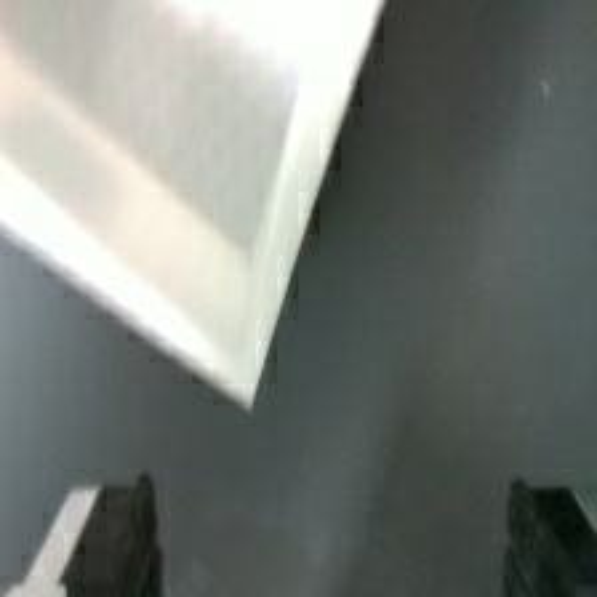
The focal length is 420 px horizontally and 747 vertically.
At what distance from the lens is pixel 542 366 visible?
0.501 feet

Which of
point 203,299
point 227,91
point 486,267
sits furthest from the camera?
point 486,267

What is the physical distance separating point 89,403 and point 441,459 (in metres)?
0.126

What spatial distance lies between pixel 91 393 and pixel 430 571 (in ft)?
0.435

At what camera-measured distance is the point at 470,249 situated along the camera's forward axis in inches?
5.54

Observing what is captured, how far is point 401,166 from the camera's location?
5.23 inches

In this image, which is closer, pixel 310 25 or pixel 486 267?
pixel 310 25

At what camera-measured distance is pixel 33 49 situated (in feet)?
0.380

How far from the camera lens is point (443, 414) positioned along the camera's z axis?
0.154 metres

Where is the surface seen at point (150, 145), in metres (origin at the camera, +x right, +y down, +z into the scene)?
(-0.044, -0.024, 0.123)

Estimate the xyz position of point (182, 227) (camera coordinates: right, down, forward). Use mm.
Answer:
(-34, -10, 119)

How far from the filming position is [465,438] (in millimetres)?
157

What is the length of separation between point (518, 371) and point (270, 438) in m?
0.090

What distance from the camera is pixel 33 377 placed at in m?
0.139

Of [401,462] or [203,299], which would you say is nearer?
[203,299]

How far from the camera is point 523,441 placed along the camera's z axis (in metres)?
0.159

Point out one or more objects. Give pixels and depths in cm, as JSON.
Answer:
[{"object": "white tray", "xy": [161, 187], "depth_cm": 12.4}]

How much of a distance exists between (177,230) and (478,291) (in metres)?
0.099
